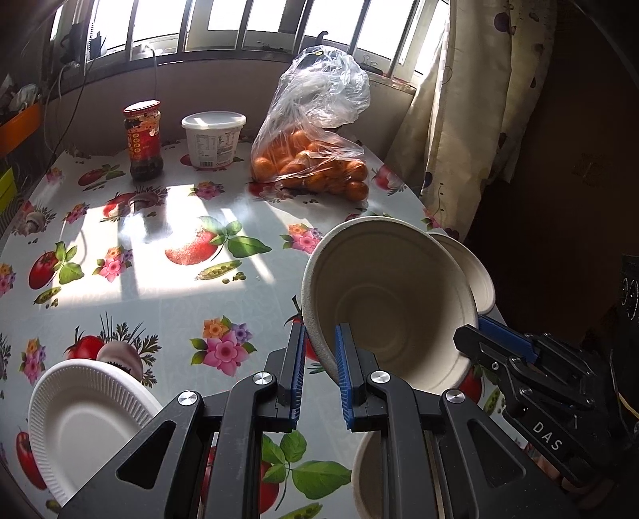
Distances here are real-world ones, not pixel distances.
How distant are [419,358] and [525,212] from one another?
902 millimetres

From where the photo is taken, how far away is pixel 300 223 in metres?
0.34

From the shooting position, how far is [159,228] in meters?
0.27

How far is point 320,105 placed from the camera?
31.4 centimetres

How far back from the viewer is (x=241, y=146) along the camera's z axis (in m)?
0.48

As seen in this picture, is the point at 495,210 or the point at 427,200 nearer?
the point at 427,200

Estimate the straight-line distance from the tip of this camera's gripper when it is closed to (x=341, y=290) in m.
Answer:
0.05

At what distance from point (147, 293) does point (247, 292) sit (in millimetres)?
110

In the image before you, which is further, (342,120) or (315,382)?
(342,120)

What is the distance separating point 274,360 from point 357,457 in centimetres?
10.2

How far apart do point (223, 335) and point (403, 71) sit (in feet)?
2.77

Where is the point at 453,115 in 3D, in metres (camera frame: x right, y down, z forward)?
(0.300, -0.336, 0.401)

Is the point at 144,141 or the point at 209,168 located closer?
the point at 144,141

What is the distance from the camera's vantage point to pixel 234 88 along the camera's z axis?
0.44 metres

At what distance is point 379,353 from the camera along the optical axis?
171 millimetres

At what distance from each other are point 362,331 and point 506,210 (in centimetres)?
93.8

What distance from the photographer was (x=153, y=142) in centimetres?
30.2

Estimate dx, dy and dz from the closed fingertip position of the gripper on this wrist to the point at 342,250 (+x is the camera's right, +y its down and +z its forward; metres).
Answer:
(0.017, -0.046, 0.034)

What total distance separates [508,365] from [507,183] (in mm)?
955

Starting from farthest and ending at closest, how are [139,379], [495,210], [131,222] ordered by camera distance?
1. [495,210]
2. [131,222]
3. [139,379]

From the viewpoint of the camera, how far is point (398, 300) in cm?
19.0

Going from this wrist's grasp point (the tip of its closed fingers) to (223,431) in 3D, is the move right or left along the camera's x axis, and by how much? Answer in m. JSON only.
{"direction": "left", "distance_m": 0.026}

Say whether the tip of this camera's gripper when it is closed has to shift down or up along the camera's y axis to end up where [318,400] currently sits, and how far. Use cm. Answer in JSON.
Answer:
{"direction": "down", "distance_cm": 7.9}

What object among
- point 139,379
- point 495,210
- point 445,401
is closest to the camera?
point 445,401

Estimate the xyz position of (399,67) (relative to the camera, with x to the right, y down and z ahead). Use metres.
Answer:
(0.252, -0.616, 0.535)

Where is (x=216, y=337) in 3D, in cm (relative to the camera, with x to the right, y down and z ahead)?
(-9.2, 6.3, 20.4)

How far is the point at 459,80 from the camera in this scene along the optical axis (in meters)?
0.35
